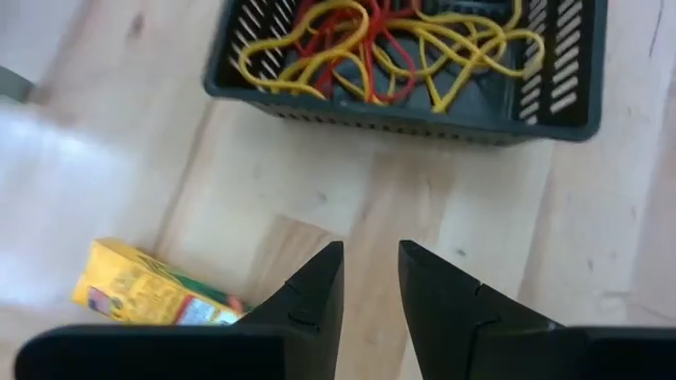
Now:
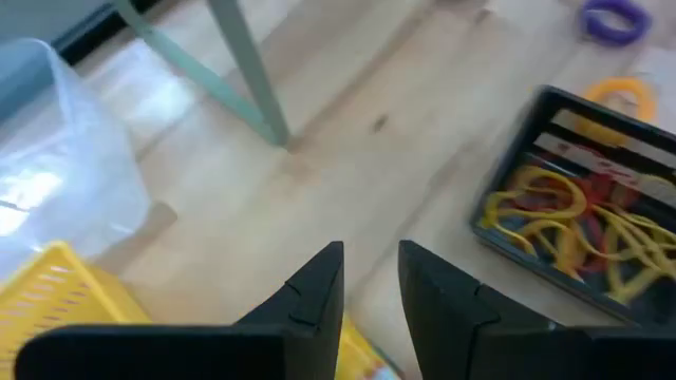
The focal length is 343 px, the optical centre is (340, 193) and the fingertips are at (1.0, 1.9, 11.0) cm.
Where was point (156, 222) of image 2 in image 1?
out of view
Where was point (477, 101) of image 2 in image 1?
out of view
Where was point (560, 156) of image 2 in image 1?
out of view
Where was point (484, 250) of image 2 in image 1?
[288, 121]
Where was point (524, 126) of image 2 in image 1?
out of view
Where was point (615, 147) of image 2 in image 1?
out of view
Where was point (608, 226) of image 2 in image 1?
[418, 37]
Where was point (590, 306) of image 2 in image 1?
[432, 139]
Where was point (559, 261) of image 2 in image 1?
[367, 96]
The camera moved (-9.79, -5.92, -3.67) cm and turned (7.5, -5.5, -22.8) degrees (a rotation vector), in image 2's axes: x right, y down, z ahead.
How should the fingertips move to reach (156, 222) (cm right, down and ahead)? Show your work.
Match in image 1: out of view, so can't triangulate
Depth by eye ≈ 26.7 cm
Right of the camera ≈ -14.5 cm
Down from the camera ≈ 2.3 cm
From the fingertips = (right, down, depth) − fingertips = (-14.5, 2.3, 26.7) − (1.0, 1.9, 11.0) = (-15.5, 0.4, 15.7) cm
Between the fingers? no
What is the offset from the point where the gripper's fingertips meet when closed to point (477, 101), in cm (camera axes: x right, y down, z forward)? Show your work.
Match in image 1: out of view, so can't triangulate
Depth by eye ≈ 28.1 cm
Right of the camera = (x − centre x) × depth / focal length = (477 − 340) × 28.1 / 343 = 11.2 cm
Down from the camera = (y − centre y) × depth / focal length = (101 − 193) × 28.1 / 343 = -7.5 cm
From the fingertips = (right, down, depth) − fingertips = (11.2, -7.5, 28.1) − (1.0, 1.9, 11.0) = (10.2, -9.4, 17.1) cm
Between the fingers? no
